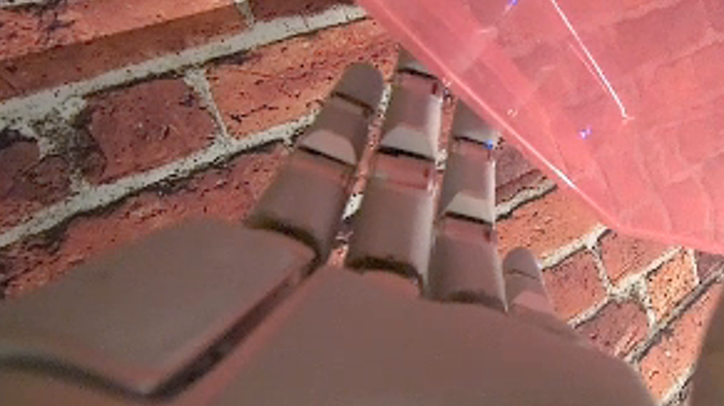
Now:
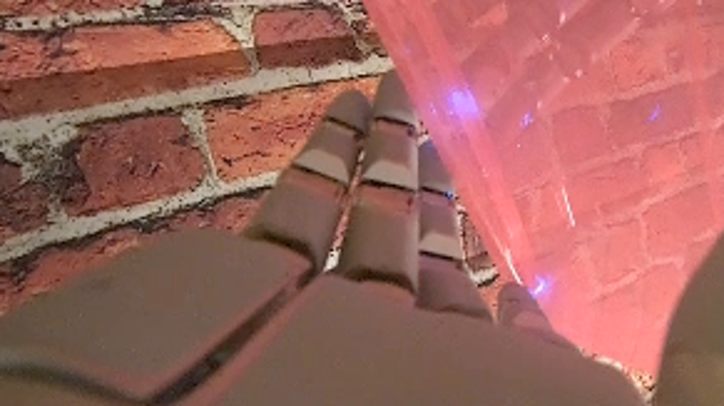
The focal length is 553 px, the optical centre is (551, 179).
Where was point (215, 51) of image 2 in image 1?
[209, 8]
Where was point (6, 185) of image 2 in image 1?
[26, 161]
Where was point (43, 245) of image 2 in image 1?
[71, 215]
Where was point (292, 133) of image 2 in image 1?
[296, 83]
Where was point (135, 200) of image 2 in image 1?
[151, 164]
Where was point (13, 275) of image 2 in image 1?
[47, 246]
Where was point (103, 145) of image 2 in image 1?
[112, 114]
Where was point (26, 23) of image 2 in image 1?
out of view
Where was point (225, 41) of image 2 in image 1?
out of view
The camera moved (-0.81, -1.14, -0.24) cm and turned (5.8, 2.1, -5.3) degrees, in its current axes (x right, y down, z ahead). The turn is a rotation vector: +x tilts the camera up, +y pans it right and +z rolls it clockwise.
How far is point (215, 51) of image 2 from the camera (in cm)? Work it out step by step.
Same point in image 1: (209, 8)
Lens distortion: small, but non-square pixels can throw off triangulation
Depth by eye ≈ 43.5 cm
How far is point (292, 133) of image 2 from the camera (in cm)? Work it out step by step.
Same point in image 1: (296, 83)
Lens distortion: small, but non-square pixels can throw off triangulation
Depth by eye ≈ 45.0 cm
